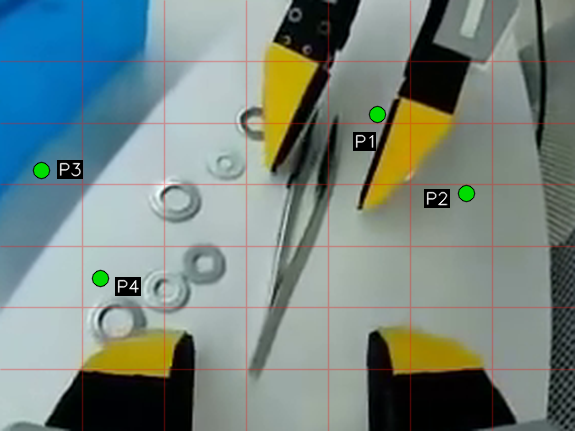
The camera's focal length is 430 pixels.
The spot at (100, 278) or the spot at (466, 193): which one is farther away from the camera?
the spot at (466, 193)

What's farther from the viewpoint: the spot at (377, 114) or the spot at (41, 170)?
the spot at (377, 114)

